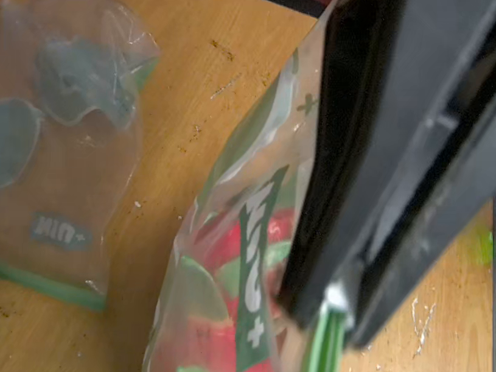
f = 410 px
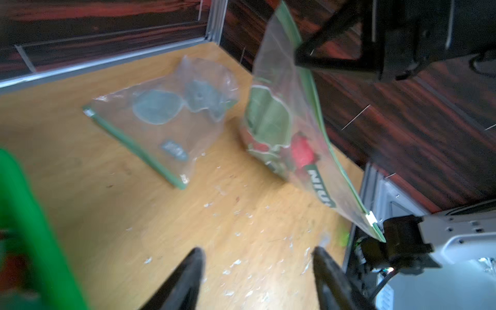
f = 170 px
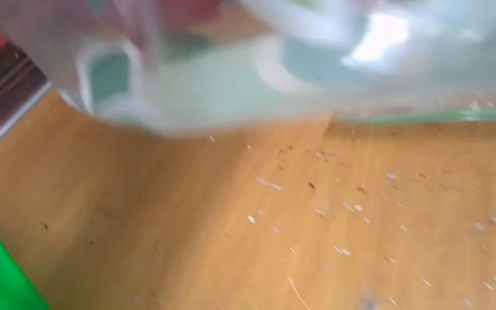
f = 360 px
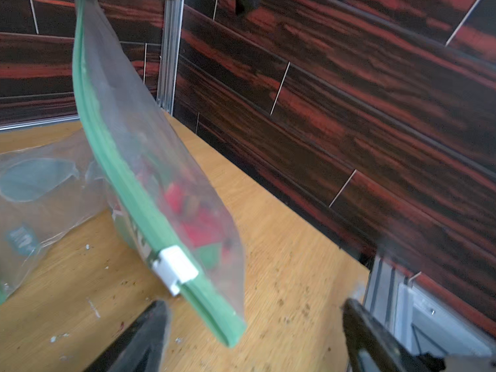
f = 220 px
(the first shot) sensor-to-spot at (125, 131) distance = 46.6 centimeters
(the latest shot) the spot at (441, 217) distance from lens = 41.0 centimeters
